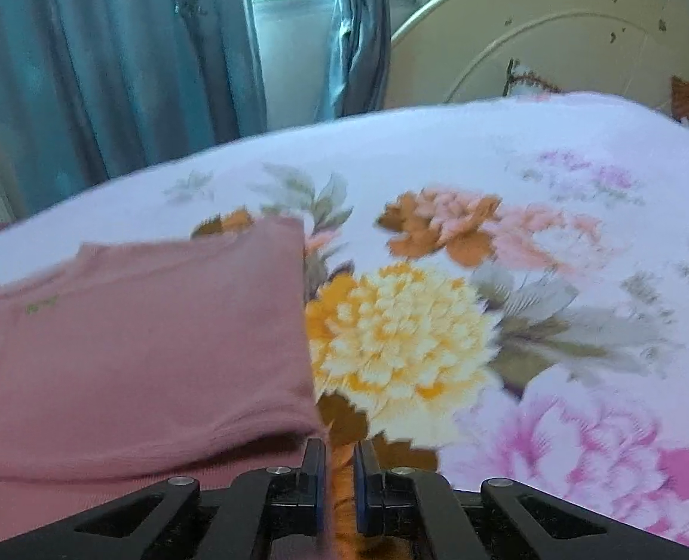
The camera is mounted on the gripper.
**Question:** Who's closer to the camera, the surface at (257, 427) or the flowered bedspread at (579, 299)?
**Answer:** the surface at (257, 427)

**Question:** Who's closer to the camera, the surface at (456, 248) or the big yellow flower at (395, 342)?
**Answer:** the big yellow flower at (395, 342)

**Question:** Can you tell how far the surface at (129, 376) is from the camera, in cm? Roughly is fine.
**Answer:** 22 cm

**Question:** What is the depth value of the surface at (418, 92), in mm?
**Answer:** 1301 mm

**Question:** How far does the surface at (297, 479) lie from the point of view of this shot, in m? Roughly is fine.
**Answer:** 0.09 m

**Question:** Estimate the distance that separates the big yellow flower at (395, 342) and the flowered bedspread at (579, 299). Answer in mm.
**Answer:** 115 mm

